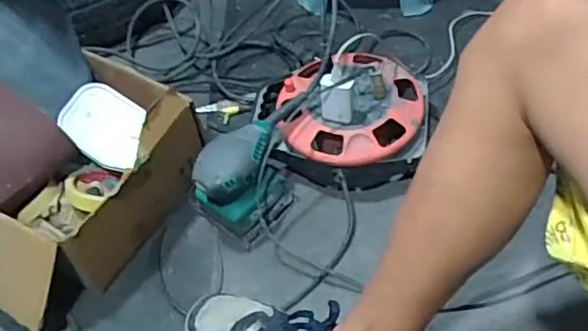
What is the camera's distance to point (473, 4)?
1.045 m

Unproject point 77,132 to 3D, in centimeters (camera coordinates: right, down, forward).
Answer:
(-27.8, -4.3, 75.6)

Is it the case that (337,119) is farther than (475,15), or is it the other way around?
(475,15)

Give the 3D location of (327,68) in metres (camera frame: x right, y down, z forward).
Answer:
(0.045, -0.132, 0.803)

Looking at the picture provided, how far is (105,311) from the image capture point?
0.774m

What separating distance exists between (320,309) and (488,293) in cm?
20.9

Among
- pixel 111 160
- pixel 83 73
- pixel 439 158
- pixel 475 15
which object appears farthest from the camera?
pixel 475 15

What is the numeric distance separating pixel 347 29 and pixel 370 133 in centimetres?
35.2

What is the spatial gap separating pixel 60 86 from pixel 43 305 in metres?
0.318

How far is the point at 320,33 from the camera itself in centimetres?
103.5

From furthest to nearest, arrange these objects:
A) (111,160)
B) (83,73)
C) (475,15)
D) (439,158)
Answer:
(475,15) → (83,73) → (111,160) → (439,158)

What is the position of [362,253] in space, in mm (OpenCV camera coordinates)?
(90, 116, 770)

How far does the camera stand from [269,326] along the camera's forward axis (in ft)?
2.150

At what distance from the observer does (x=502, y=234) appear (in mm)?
505

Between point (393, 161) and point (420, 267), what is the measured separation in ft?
0.933

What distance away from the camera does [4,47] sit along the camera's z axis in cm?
85.3

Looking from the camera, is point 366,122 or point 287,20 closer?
point 366,122

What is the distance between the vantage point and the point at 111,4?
991mm

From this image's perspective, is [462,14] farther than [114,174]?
Yes

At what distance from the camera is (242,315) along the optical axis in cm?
67.1

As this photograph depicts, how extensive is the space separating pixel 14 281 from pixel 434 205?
494 millimetres

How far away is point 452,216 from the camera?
1.608 feet

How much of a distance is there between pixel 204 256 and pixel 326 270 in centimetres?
17.0
